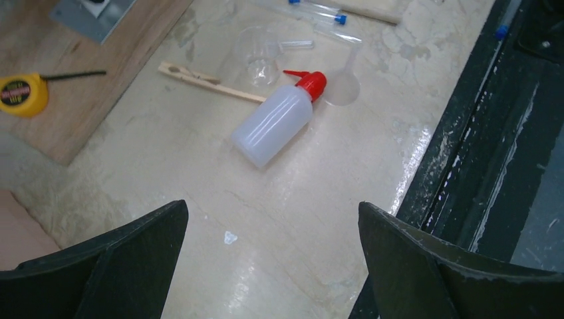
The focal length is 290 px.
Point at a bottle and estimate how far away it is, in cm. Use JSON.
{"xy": [282, 114], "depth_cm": 35.6}
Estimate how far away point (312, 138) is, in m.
0.404
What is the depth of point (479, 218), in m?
0.374
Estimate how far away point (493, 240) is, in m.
0.367
